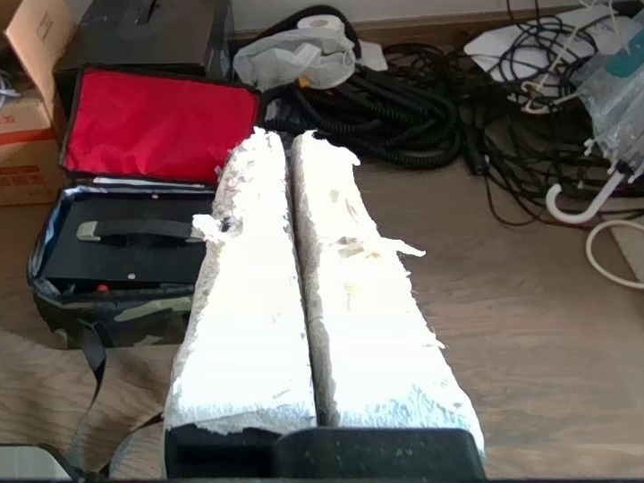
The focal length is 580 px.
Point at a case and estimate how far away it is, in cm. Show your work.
Pixel: (160, 124)
Edge pixels: (103, 345), (174, 75)
Size in pixels = sqrt((174 - 103)**2 + (345 - 75)**2) = 279 px
Physical size ~ 41.9 cm
Depth = focal length * physical size / size in pixels = 580 * 41.9 / 279 = 87.1 cm
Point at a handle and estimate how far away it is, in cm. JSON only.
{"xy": [173, 229], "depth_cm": 79.9}
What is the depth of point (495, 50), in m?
1.16
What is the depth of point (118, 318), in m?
0.74
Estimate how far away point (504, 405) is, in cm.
72.9
